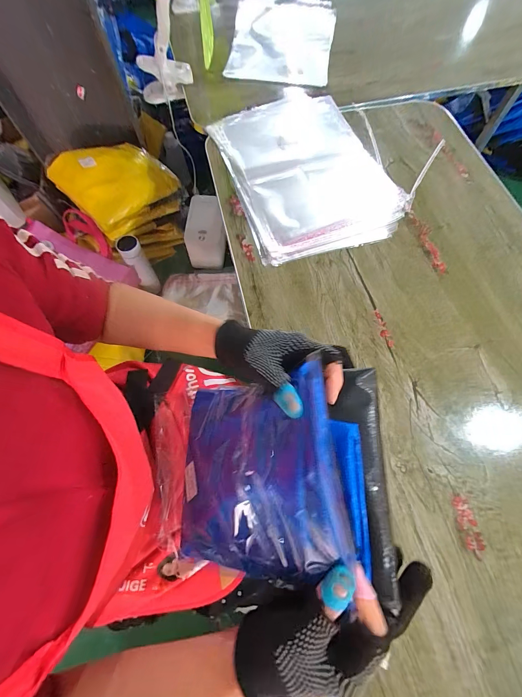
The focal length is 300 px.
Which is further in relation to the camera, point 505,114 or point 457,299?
point 505,114

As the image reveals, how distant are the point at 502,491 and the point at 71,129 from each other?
4.314 feet

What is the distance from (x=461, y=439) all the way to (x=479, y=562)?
0.151 m

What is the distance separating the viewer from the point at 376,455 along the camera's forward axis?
0.270 metres

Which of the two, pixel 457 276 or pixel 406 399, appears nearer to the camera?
pixel 406 399

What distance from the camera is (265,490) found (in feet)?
0.850

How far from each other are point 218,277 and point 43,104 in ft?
2.194

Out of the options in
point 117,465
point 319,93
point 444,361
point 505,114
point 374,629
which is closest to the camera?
point 374,629

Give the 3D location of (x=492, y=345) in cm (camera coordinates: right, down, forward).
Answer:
(38.4, -0.6, 49.3)

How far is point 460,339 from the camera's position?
496 millimetres

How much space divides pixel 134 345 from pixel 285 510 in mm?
271

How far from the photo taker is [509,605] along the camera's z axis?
36.1 cm

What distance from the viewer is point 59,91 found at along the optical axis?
2.634ft

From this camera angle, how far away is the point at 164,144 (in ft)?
3.360

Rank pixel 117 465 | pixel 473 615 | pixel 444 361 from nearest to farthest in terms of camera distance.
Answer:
pixel 117 465
pixel 473 615
pixel 444 361

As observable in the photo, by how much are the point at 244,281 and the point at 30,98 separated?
89.1 cm

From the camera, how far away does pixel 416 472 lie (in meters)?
0.416

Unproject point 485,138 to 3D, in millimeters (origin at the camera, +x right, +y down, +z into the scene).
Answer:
(873, -814, 1156)

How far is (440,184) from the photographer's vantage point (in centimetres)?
64.3

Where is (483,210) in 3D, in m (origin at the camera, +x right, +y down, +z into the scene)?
(0.454, -0.281, 0.607)

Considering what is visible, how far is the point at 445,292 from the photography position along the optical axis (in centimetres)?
53.2

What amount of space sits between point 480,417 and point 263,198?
1.787 ft

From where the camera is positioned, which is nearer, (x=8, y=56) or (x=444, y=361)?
(x=444, y=361)
